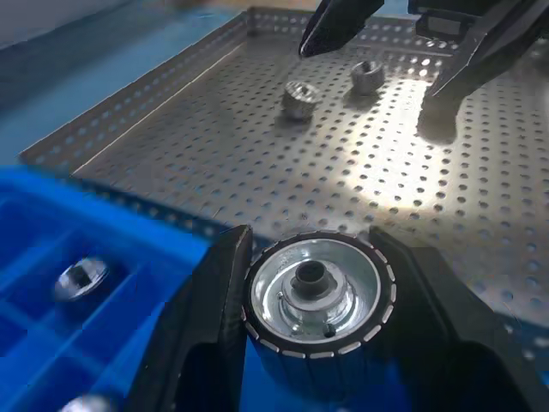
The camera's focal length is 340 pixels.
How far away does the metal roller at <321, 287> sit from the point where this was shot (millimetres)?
About 79 millimetres
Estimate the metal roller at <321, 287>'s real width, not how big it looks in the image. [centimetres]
About 3.3 centimetres
